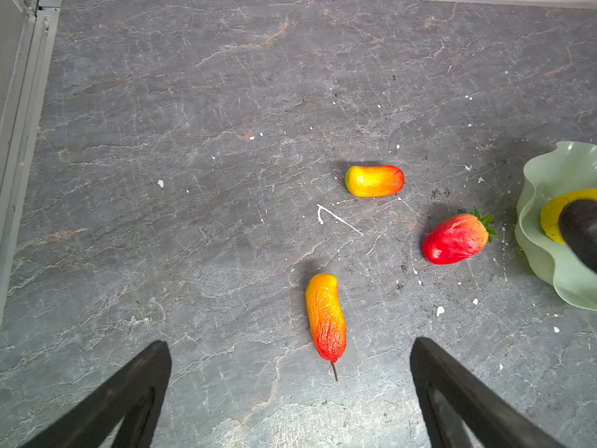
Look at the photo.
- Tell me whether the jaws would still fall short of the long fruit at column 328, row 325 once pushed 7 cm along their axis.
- yes
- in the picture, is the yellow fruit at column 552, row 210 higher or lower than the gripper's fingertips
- In the picture, the yellow fruit at column 552, row 210 appears higher than the gripper's fingertips.
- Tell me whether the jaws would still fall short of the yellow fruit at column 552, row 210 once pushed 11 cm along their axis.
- yes
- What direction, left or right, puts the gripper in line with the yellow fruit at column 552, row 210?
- Right, I think.
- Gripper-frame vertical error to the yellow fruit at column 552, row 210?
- You'd move 5.0 cm down.
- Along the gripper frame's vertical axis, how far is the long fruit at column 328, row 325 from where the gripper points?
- Move 11.8 cm down.
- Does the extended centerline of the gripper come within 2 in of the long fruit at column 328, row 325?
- no
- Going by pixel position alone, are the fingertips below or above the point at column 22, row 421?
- In the image, the fingertips are above the point at column 22, row 421.
